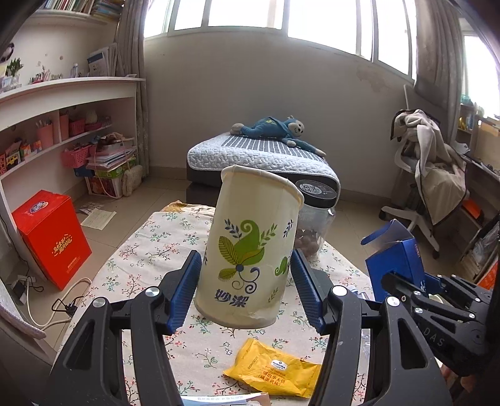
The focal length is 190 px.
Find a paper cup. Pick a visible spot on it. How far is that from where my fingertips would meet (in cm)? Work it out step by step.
Where the fingertips would meet: at (245, 257), depth ≈ 13.1 cm
Paper cup: at (245, 265), depth ≈ 8.4 cm
Ahead = object depth − fingertip depth = 8.4 − 13.1 = -4.7 cm
Right of the fingertips ≈ 0.0 cm
Down from the fingertips ≈ -0.8 cm
Distance = √(ahead² + right² + down²) = √((-4.7)² + 0.0² + (-0.8)²) = 4.8 cm
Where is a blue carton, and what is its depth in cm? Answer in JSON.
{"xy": [396, 254], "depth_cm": 13.5}
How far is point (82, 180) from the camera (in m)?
0.997
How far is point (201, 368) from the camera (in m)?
0.200
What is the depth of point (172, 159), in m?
1.285
